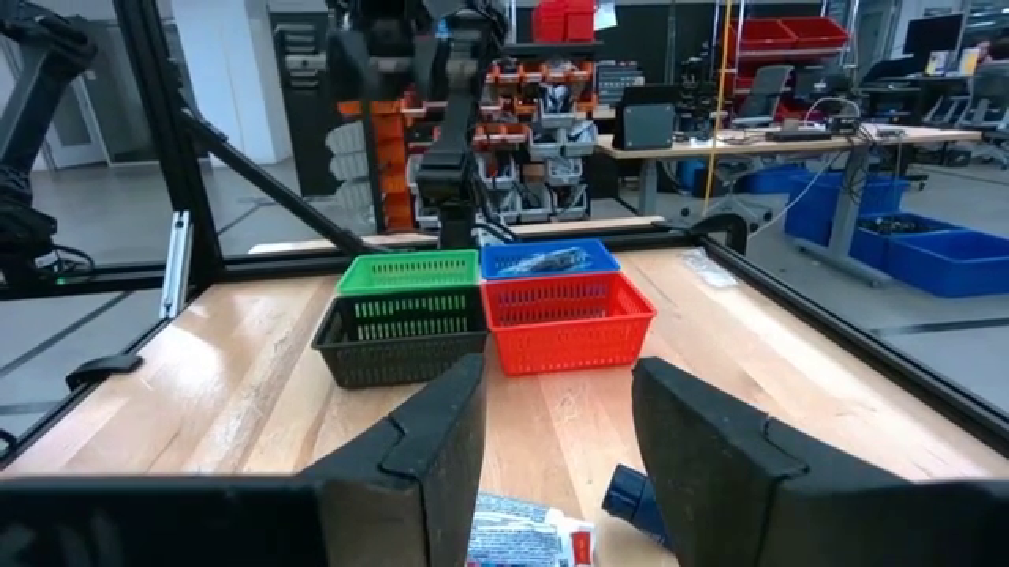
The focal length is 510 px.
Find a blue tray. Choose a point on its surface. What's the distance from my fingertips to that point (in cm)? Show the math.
Where the fingertips would meet: at (557, 374), depth ~ 10.9 cm
Blue tray: at (498, 257), depth ~ 62.3 cm
Ahead = object depth - fingertip depth = 62.3 - 10.9 = 51.4 cm
Right of the fingertips ~ -2.2 cm
Down from the fingertips ~ -5.6 cm
Total distance = sqrt(ahead**2 + right**2 + down**2) = sqrt(51.4**2 + (-2.2)**2 + (-5.6)**2) = 51.8 cm
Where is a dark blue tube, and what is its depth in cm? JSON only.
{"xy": [628, 501], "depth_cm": 28.9}
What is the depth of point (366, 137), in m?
2.584
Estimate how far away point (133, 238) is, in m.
3.060
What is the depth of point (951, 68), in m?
4.090
